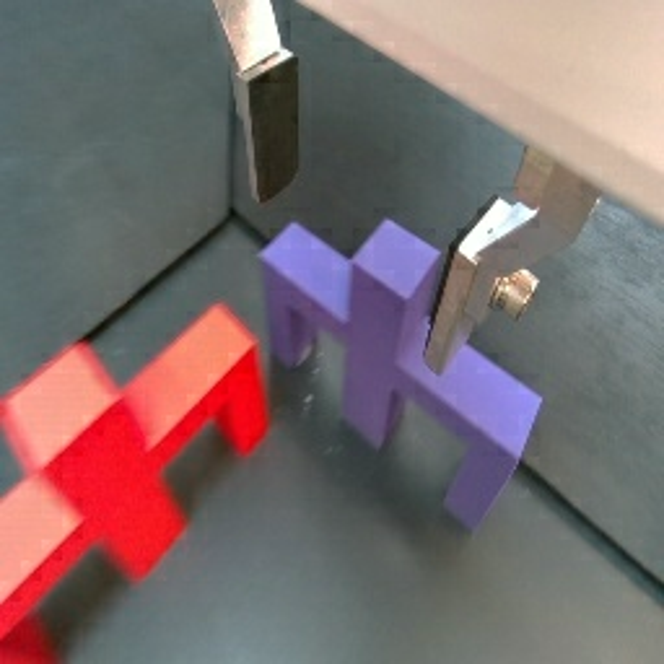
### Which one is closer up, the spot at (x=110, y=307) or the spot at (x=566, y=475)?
The spot at (x=566, y=475)

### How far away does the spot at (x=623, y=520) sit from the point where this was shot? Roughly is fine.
About 217 mm

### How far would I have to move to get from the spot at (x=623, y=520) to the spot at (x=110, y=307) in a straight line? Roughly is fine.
About 339 mm

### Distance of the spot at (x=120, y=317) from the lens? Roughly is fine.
About 302 mm

